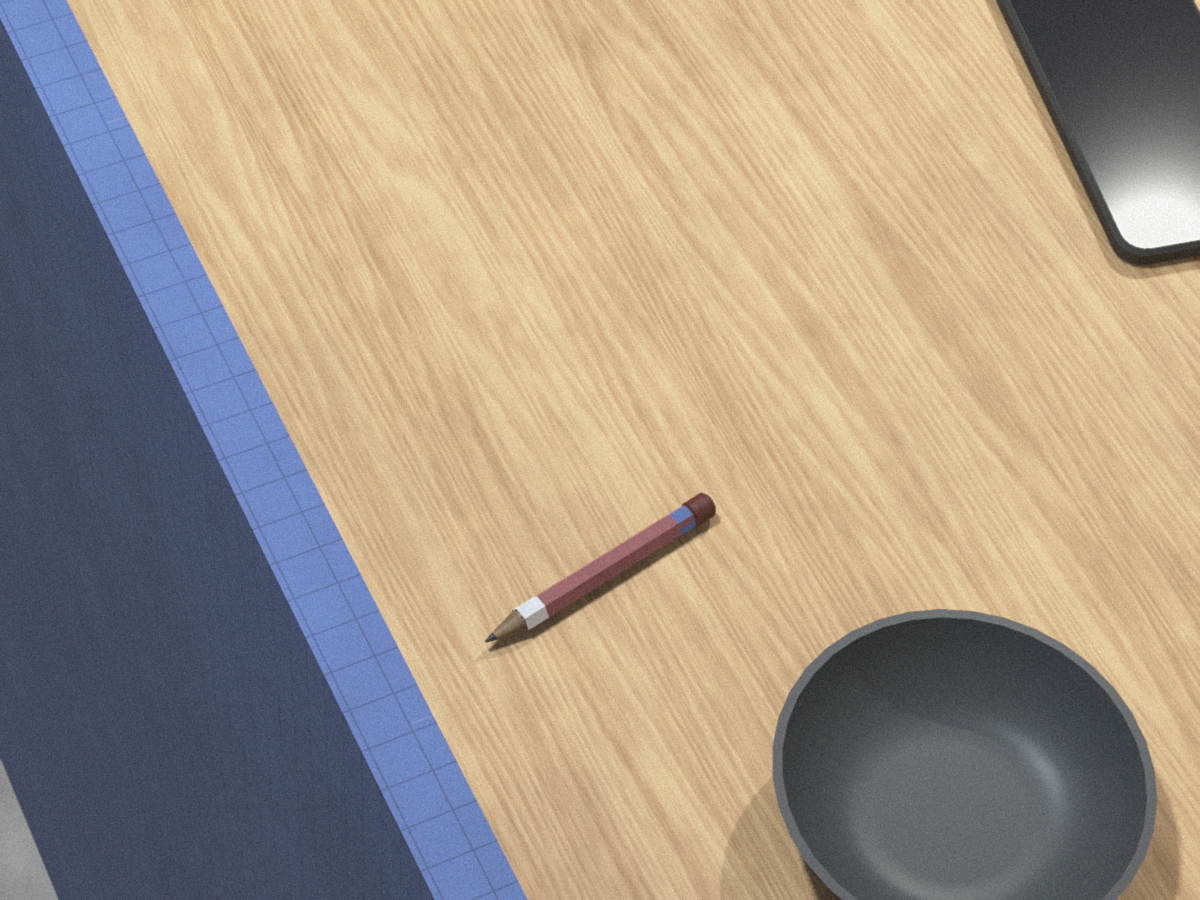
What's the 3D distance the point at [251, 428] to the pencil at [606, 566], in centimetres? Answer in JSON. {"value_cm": 17.2}
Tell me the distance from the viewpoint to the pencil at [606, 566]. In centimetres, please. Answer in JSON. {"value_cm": 86.9}
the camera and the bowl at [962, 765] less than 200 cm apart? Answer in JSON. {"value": true}
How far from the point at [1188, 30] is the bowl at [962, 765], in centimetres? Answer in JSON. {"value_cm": 32.4}
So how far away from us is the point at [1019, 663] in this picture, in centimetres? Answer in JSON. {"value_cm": 84.5}
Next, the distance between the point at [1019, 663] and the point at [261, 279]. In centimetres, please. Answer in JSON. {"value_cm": 28.5}
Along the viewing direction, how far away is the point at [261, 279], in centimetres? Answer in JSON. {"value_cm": 93.6}
